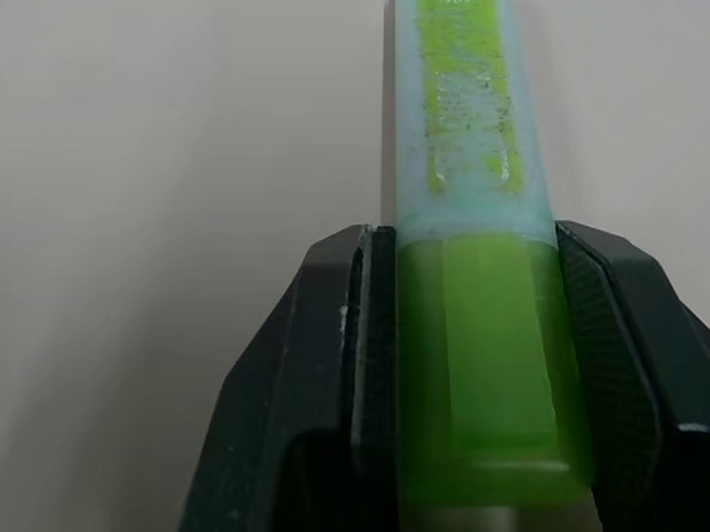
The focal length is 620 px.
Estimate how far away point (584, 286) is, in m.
0.078
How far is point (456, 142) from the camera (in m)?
0.098
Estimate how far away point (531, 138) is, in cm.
10.1
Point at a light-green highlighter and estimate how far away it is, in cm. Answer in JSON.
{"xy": [489, 378], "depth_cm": 7.3}
